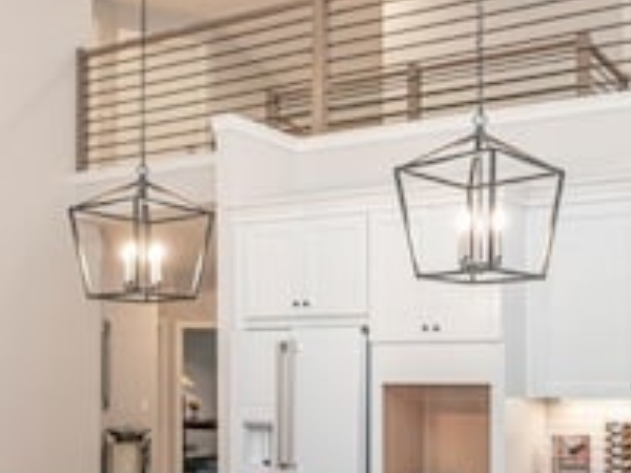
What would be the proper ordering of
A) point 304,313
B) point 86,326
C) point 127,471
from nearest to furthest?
point 304,313, point 86,326, point 127,471

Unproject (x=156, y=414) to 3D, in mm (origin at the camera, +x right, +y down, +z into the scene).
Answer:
(-1601, 1864, 10057)

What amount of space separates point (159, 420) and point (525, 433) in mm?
5821

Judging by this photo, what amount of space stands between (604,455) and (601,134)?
1791mm

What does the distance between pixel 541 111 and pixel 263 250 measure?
6.00 feet

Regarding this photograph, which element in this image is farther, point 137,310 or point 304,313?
point 137,310

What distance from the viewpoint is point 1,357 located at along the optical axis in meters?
7.30

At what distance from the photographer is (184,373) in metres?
11.1

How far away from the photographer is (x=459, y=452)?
5506 mm

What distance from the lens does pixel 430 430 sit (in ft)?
18.4

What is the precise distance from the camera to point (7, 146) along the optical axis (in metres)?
7.53

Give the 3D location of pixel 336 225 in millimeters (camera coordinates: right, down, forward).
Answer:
(140, -48, 5601)

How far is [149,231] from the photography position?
3848 millimetres

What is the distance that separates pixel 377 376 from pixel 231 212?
4.76 ft

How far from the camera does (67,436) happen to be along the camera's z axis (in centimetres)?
755

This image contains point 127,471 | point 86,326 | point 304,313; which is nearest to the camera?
point 304,313

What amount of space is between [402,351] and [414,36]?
483cm

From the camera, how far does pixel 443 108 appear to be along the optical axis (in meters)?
8.00

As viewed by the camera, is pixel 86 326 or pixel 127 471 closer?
pixel 86 326

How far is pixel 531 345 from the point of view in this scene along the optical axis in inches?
195

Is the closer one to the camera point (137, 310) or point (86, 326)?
point (86, 326)

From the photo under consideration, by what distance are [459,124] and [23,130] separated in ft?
11.6

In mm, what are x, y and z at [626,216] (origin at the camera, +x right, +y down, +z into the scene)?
(1585, -105, 4755)
